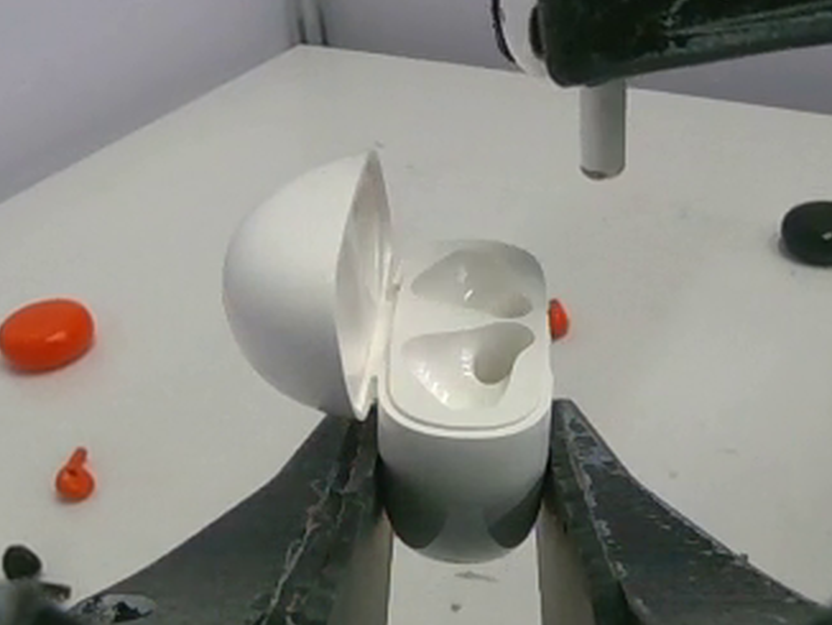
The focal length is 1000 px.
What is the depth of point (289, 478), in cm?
11.0
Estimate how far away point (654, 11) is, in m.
0.114
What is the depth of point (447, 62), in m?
0.917
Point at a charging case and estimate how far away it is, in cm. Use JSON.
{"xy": [432, 332], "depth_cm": 12.3}
